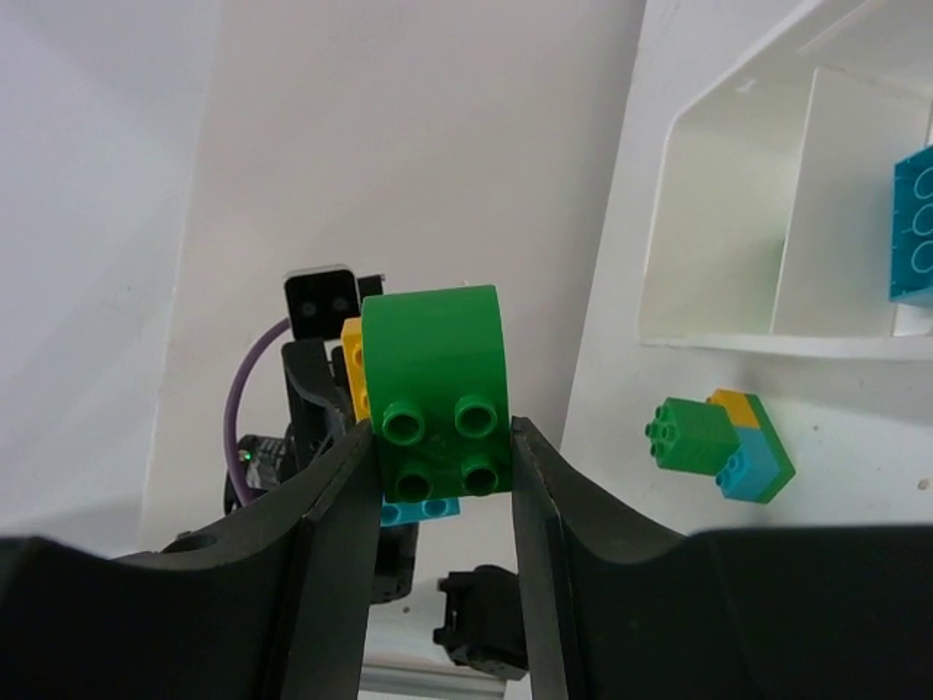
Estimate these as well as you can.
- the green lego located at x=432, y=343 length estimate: 1.9 in
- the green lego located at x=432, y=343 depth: 5.0 in
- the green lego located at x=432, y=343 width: 1.2 in
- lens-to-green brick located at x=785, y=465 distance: 12.8 in
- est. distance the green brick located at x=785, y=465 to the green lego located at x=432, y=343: 11.1 in
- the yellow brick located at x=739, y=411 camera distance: 14.0 in
